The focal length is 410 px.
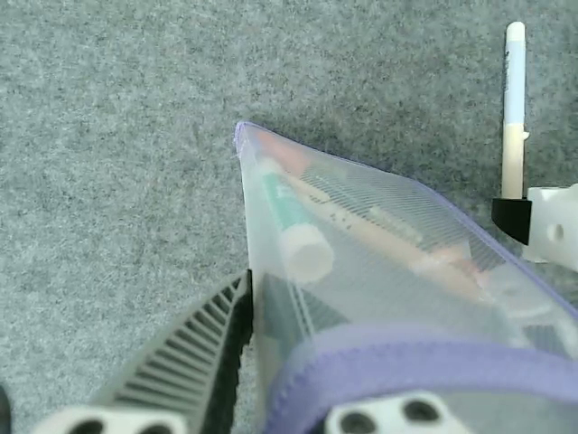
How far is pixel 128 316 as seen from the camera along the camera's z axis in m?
0.270

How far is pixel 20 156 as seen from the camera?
0.261 metres

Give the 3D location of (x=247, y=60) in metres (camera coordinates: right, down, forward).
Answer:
(-0.027, -0.105, 0.274)

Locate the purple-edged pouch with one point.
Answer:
(387,280)

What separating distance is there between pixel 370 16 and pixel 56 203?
0.801ft

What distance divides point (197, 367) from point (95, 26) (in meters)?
0.256

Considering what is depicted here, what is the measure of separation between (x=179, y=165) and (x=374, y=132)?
0.443 feet

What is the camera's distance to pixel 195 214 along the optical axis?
272 millimetres

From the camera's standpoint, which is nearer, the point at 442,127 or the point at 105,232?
the point at 105,232

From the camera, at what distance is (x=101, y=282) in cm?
26.8

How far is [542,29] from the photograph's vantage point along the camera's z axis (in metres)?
0.295

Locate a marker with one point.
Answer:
[291,225]

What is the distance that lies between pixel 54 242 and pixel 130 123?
0.091 m

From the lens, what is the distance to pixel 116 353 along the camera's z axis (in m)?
0.269

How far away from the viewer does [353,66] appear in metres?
0.282

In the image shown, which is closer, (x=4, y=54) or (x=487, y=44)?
(x=4, y=54)

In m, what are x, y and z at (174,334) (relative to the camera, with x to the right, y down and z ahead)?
(-0.028, 0.028, 0.099)

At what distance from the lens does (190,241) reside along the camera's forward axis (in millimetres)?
273
